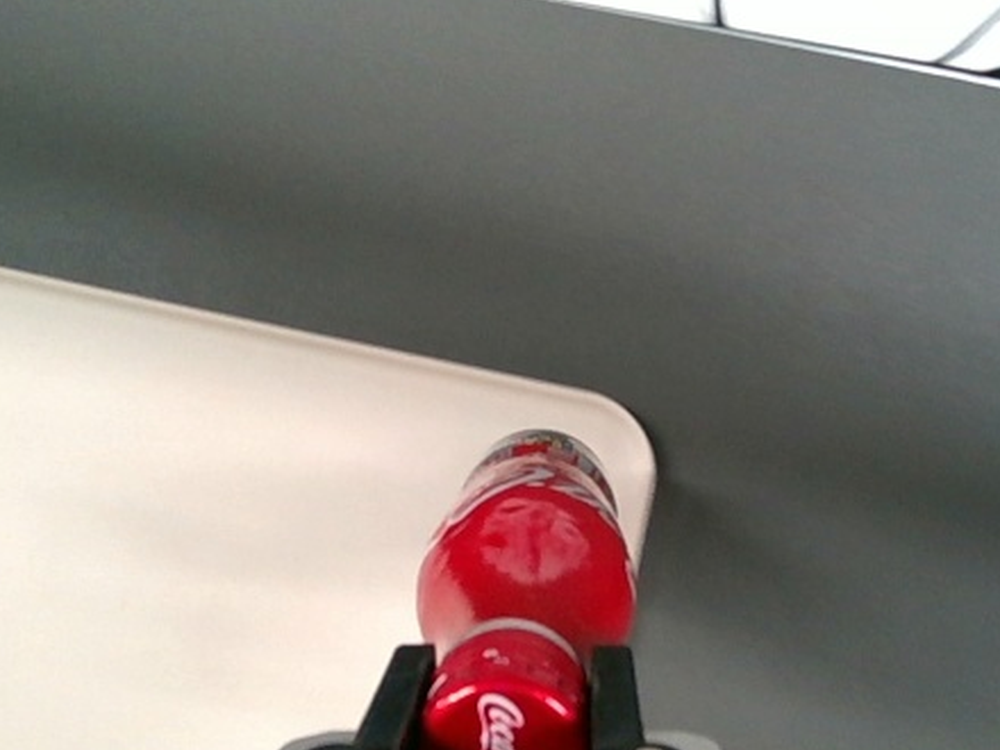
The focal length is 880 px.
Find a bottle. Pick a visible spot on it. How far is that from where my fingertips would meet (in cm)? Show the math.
Where the fingertips would meet: pixel (500, 695), depth ≈ 15.5 cm
Bottle: pixel (528, 580), depth ≈ 16.5 cm
Ahead = object depth - fingertip depth = 16.5 - 15.5 = 1.0 cm
Right of the fingertips ≈ 0.5 cm
Down from the fingertips ≈ -1.8 cm
Straight-line distance = √(ahead² + right² + down²) = √(1.0² + 0.5² + (-1.8)²) = 2.1 cm
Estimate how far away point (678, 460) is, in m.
0.393
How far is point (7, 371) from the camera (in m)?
0.413
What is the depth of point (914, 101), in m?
0.398
